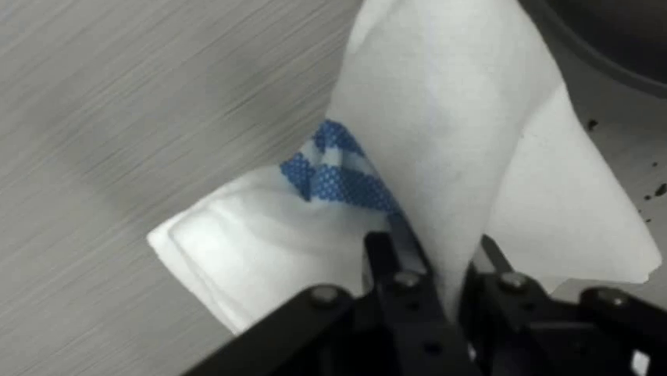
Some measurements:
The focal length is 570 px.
The spot at pixel (x=21, y=85) to the spot at pixel (x=415, y=12), how far in centimetres? Answer in a sentence. It's about 22.2 cm.
What's the distance to the spot at pixel (x=160, y=144) from the camera position in centimetres? Tell me briefly. Around 30.0 cm.
How far away does the spot at pixel (x=101, y=357) sit from the point where this was shot in centimetres? Tell me briefly. Looks like 35.8 cm.
